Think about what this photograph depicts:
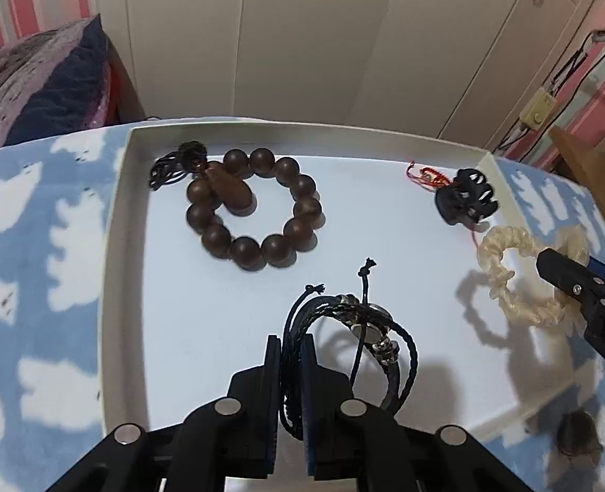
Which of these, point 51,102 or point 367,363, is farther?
point 51,102

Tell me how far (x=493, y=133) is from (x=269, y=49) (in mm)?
1016

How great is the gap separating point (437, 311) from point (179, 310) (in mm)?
178

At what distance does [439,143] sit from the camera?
270 millimetres

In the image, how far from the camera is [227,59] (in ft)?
2.72

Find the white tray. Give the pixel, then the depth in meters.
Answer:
[117, 257], 0.168 meters

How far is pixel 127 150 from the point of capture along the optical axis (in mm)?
190

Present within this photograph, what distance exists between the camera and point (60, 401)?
134 millimetres

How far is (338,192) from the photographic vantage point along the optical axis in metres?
0.25

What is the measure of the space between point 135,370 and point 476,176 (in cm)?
29.6

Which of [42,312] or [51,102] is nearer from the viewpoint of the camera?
[42,312]

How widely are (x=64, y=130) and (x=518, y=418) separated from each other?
845 mm

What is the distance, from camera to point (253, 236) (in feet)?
0.70

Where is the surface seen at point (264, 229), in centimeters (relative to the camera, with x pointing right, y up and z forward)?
(-2.6, 1.2, 22.0)

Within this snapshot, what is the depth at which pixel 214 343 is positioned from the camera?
176mm

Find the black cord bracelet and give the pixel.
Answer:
(358, 341)

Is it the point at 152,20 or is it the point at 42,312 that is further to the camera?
the point at 152,20

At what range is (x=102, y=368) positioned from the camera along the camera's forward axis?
0.408 ft

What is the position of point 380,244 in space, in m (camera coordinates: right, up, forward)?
(0.058, 0.002, 0.235)
